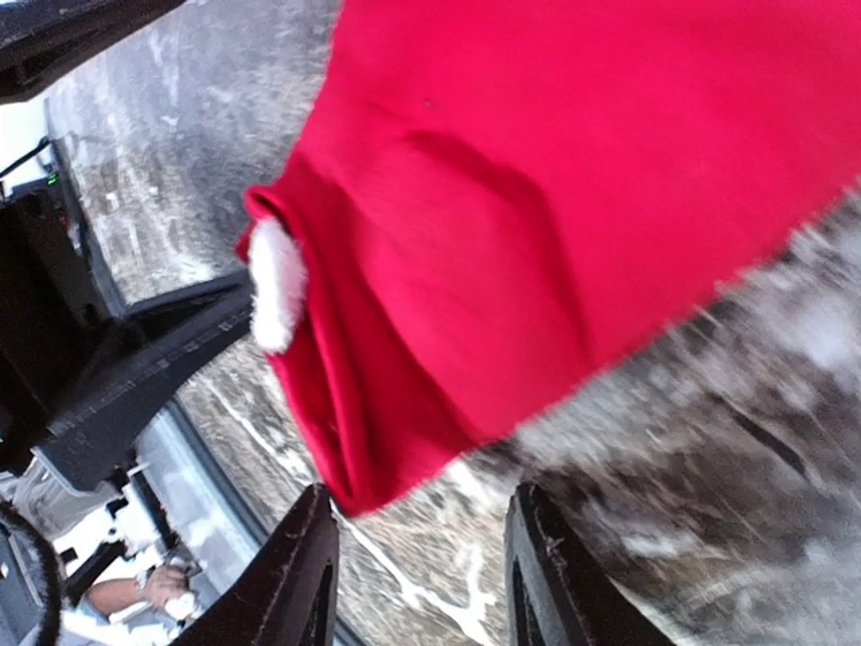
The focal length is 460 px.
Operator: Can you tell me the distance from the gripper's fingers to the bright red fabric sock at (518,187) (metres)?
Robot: Distance from the claw tips to the bright red fabric sock at (518,187) is estimated at 0.054 metres.
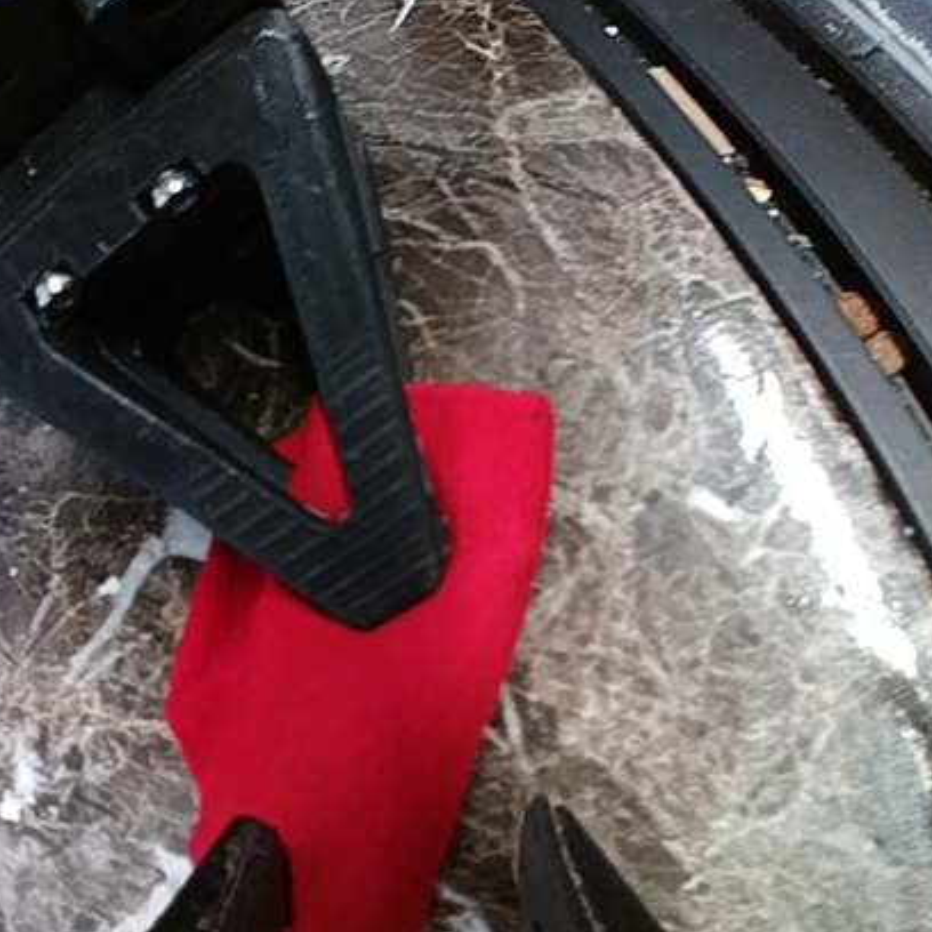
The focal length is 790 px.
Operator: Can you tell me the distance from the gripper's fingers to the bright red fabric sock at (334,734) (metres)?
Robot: Distance from the claw tips to the bright red fabric sock at (334,734) is estimated at 0.019 metres.
